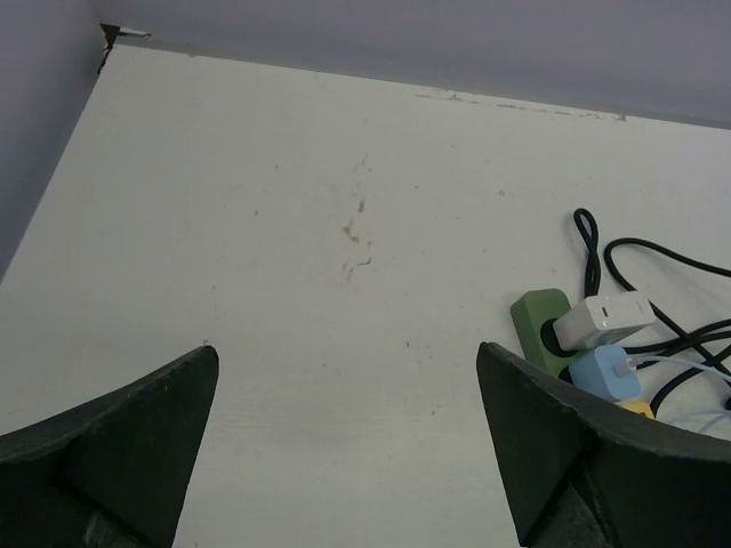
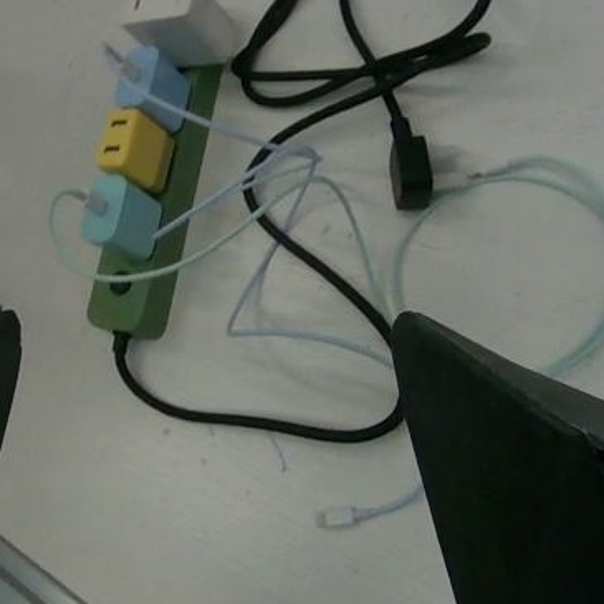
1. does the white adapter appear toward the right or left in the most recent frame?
Left.
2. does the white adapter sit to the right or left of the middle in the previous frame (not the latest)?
Right.
